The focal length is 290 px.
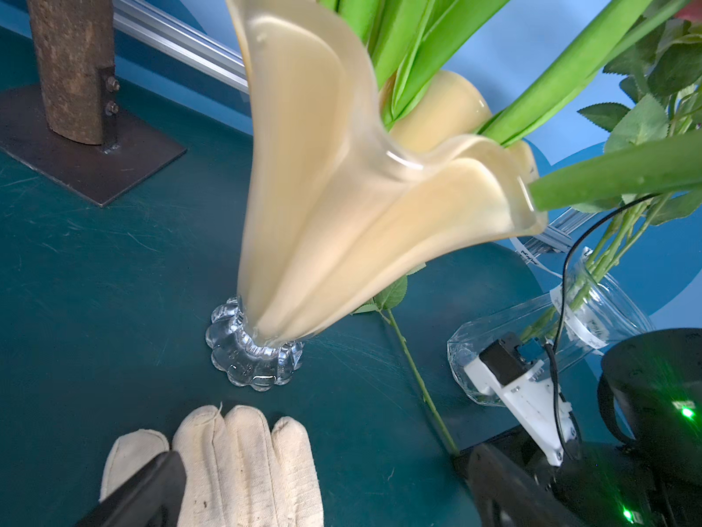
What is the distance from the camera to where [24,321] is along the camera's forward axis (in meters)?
0.177

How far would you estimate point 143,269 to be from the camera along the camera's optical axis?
0.239 meters

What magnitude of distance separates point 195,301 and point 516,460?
30.7 cm

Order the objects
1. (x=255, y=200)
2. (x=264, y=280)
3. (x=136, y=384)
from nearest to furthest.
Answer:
(x=255, y=200) → (x=264, y=280) → (x=136, y=384)

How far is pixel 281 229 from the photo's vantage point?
0.138 m

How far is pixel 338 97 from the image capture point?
0.090 m

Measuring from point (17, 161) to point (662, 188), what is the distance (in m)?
0.403

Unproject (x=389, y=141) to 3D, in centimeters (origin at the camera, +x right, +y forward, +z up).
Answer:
(1.0, 8.0, 3.0)

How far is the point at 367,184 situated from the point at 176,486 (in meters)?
0.103

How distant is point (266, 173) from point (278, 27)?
50 millimetres

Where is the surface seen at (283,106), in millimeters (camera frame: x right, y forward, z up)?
(-24, 106, 52)

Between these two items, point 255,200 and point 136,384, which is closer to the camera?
point 255,200

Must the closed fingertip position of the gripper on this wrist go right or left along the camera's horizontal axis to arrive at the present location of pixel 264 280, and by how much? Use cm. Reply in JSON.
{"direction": "left", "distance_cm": 4.3}

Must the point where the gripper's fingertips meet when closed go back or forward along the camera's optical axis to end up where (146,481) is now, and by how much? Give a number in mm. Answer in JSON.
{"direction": "back", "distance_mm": 23}

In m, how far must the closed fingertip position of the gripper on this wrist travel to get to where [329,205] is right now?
0.078

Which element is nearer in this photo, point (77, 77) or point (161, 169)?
point (77, 77)

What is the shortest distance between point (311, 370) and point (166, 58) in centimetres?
39.7

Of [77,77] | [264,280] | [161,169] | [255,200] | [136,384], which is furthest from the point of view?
[161,169]

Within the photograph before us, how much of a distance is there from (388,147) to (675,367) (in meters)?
0.211

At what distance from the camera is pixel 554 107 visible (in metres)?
0.149

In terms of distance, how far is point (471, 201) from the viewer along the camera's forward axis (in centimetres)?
11.0

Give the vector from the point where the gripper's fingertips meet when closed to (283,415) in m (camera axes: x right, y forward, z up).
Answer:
(-0.049, 0.140, -0.061)

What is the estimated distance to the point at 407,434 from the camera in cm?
28.7

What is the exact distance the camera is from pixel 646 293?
23.77 inches

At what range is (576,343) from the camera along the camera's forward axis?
11.87 inches

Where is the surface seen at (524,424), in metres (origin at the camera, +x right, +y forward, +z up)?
(0.134, 0.233, -0.117)

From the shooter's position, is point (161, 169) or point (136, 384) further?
point (161, 169)
